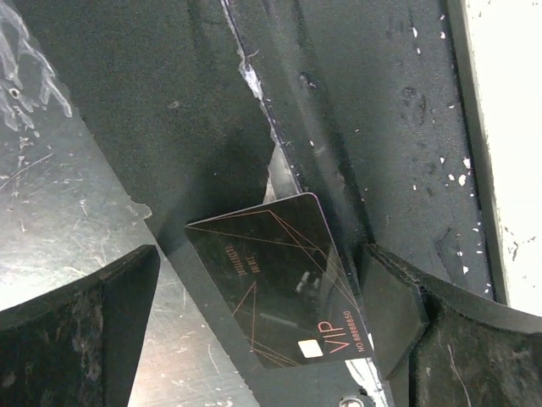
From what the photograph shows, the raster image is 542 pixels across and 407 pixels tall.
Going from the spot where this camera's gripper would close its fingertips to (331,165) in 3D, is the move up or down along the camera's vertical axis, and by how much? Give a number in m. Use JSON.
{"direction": "up", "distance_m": 0.033}

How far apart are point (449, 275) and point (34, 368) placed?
0.141m

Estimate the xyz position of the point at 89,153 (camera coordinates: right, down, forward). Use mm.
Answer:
(-67, -19, 136)

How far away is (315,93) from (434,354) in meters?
0.084

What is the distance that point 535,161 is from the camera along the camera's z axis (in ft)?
0.402

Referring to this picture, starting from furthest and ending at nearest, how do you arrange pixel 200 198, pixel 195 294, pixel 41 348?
1. pixel 195 294
2. pixel 200 198
3. pixel 41 348

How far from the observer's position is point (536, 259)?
0.457 feet

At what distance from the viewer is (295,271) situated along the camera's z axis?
145 mm

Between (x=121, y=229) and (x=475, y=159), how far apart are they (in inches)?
5.36

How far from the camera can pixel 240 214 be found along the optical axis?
137mm

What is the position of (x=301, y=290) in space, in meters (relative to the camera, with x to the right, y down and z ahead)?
(0.012, 0.035, 0.148)

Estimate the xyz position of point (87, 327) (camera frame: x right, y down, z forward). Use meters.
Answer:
(-0.046, 0.031, 0.092)

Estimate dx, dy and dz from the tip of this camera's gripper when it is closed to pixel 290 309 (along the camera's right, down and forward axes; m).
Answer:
(0.013, 0.025, 0.005)

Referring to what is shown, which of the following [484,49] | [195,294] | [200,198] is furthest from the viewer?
[195,294]

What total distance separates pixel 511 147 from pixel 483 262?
4.7cm

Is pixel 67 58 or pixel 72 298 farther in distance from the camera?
pixel 67 58

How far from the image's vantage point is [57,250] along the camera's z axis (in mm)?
159

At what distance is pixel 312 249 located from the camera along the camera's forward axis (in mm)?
139

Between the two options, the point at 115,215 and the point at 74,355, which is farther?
the point at 115,215

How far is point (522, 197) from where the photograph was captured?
0.129 m

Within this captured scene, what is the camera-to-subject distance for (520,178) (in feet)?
0.413

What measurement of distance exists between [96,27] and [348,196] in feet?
0.332

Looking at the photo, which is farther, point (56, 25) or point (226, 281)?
point (226, 281)

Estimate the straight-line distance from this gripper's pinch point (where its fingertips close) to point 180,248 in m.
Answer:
0.032

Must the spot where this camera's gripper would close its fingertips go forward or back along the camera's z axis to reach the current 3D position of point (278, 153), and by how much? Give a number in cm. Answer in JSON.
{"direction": "back", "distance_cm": 2.2}

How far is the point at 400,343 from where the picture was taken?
0.339 feet

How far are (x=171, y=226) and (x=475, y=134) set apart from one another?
11.5cm
